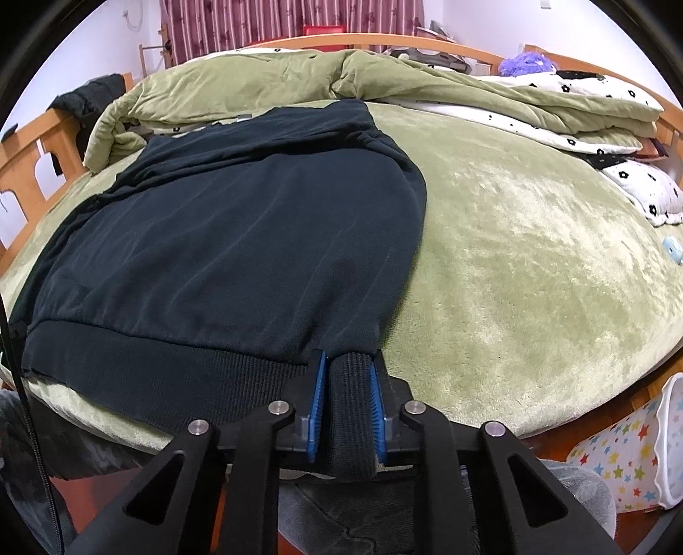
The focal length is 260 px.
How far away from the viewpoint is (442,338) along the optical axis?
129mm

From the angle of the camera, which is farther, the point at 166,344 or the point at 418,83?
the point at 418,83

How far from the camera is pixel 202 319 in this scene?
0.438 ft

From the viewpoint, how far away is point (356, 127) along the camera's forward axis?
282mm

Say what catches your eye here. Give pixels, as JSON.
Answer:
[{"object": "star-patterned basket", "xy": [632, 453]}]

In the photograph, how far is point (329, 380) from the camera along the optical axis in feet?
0.352

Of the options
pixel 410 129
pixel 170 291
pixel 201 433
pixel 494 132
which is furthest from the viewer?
pixel 494 132

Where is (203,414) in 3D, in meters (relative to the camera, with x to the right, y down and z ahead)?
(-0.069, 0.059, 0.103)

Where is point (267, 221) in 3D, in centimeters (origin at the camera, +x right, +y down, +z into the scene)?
(-6.1, -5.3, 18.9)

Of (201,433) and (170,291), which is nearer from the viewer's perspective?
(201,433)

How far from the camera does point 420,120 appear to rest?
0.421 m

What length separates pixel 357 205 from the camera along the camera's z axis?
0.197 m

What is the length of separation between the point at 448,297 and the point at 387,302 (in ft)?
0.125

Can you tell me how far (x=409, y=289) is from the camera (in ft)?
0.486

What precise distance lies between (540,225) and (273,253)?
232 mm

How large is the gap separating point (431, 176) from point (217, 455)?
275mm

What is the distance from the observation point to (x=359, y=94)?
54.9cm

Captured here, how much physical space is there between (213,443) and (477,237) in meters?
0.198
